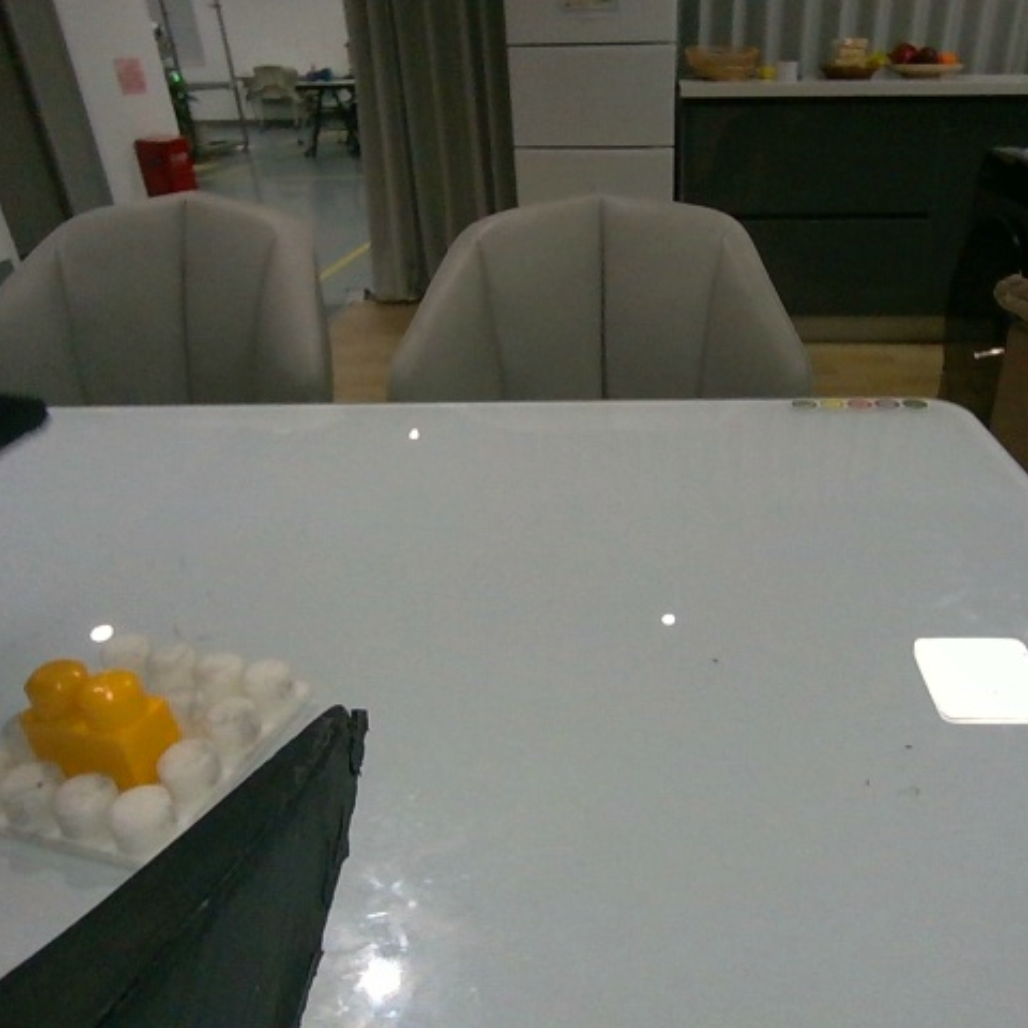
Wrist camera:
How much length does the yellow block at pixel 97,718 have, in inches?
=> The true length of the yellow block at pixel 97,718, not its pixel size, is 2.9 in.
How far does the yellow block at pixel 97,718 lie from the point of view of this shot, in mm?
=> Measured from the camera, the yellow block at pixel 97,718 is 403 mm away.
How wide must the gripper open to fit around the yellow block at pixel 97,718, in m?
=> The true width of the yellow block at pixel 97,718 is 0.050 m.
